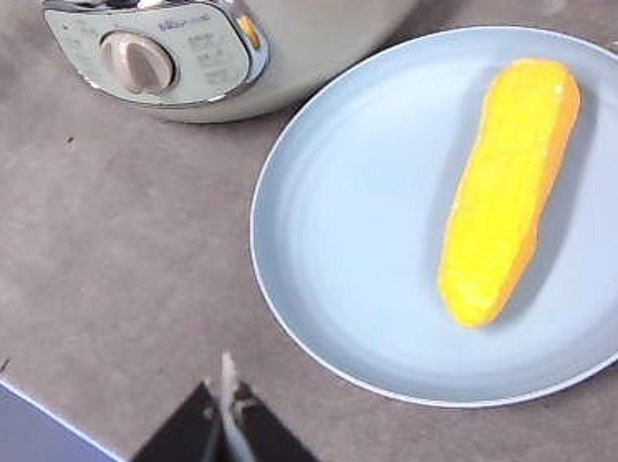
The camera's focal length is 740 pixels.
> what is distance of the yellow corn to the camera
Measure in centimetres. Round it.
Roughly 34 centimetres.
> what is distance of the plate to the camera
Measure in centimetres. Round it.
Roughly 39 centimetres.
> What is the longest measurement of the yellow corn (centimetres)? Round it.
About 13 centimetres, I think.
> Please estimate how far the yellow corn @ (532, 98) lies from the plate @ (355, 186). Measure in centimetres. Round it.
~9 centimetres
